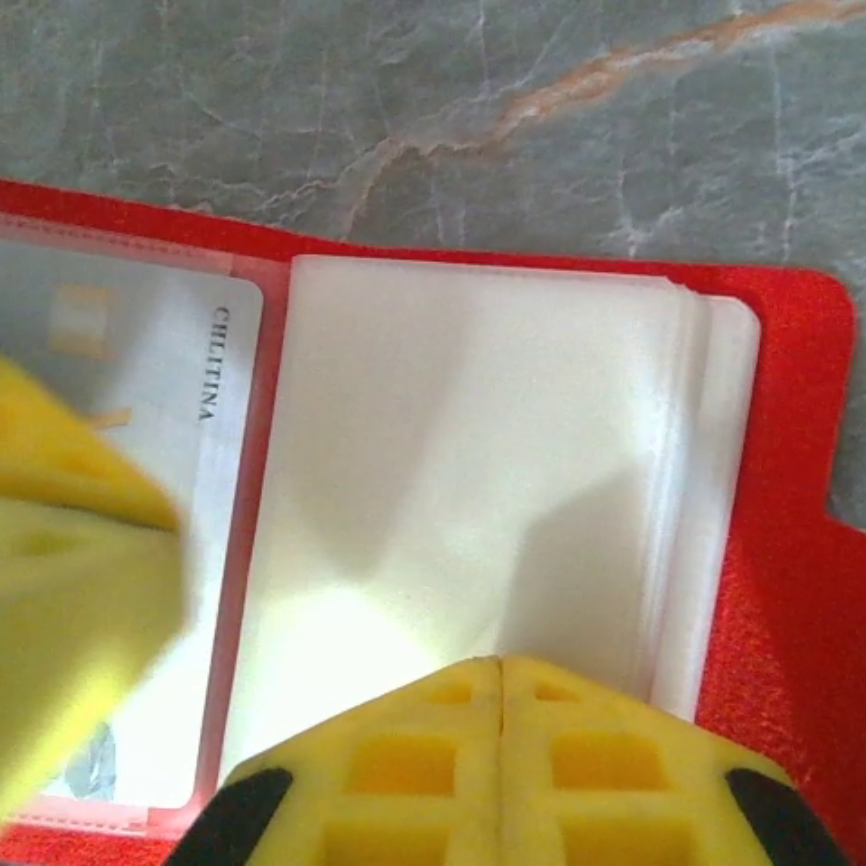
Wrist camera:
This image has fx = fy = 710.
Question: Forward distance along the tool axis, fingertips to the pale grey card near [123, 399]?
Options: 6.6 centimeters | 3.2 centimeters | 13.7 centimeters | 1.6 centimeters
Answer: 3.2 centimeters

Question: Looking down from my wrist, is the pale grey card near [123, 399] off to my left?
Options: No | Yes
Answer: Yes

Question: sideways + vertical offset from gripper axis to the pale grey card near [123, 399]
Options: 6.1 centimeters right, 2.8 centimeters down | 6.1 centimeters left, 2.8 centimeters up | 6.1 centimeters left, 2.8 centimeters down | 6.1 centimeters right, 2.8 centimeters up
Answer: 6.1 centimeters left, 2.8 centimeters up

